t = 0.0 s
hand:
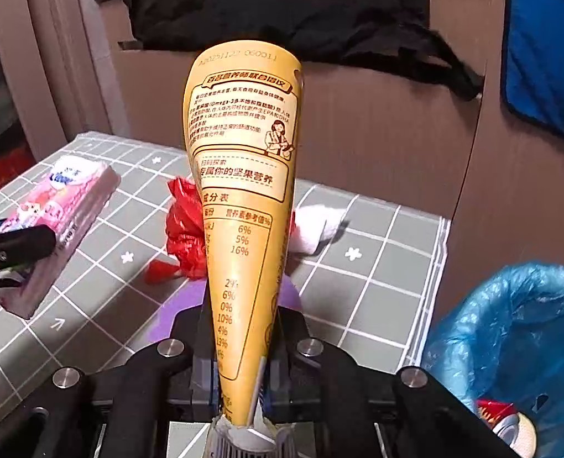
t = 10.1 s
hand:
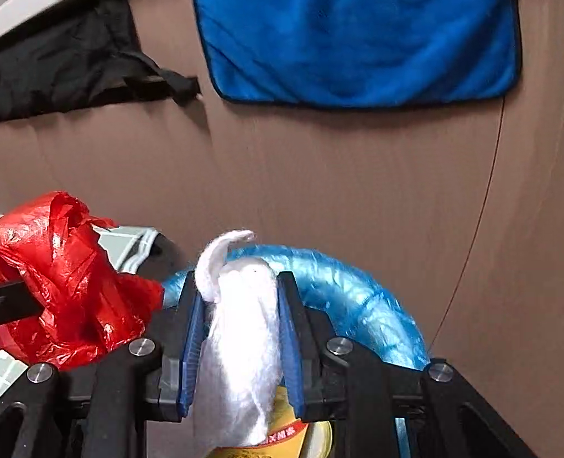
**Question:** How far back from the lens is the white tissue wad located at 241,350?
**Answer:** 100 mm

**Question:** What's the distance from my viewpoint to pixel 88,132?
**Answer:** 498 mm

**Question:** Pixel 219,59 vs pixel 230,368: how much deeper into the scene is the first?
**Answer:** 250 mm

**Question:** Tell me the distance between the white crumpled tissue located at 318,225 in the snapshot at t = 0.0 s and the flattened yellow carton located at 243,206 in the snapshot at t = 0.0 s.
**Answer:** 221 mm

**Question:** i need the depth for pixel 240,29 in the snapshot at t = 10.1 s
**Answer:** 314 mm

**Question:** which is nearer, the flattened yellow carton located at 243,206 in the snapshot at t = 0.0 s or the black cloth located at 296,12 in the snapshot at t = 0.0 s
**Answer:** the flattened yellow carton

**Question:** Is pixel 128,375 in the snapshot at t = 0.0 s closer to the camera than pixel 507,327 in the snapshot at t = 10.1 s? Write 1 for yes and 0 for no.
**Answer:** 1

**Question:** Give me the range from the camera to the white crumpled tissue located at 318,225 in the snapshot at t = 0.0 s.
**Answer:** 297 mm

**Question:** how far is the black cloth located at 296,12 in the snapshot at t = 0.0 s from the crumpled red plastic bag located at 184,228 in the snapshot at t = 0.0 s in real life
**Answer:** 377 mm

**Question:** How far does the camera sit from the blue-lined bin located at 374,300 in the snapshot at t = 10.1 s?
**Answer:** 247 mm

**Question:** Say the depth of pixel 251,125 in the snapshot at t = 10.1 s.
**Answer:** 404 mm

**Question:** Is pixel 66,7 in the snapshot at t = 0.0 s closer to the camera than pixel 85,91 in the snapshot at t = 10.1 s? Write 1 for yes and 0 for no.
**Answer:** 0

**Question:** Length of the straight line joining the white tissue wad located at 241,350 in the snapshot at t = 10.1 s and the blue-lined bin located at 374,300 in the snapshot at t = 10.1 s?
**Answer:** 170 mm

